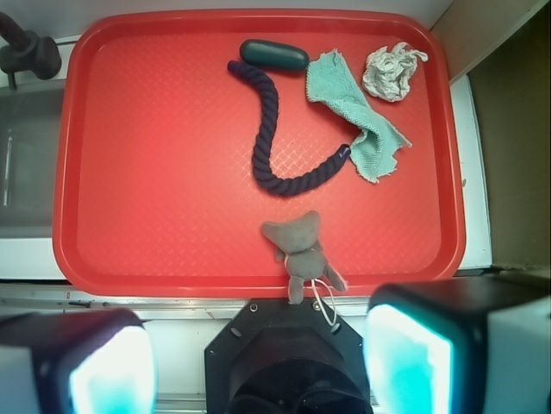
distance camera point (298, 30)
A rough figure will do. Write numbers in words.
thirty centimetres
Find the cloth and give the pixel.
(356, 112)
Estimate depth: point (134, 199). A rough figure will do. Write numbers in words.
twenty-eight centimetres
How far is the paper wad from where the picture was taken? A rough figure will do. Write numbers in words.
twenty-eight centimetres
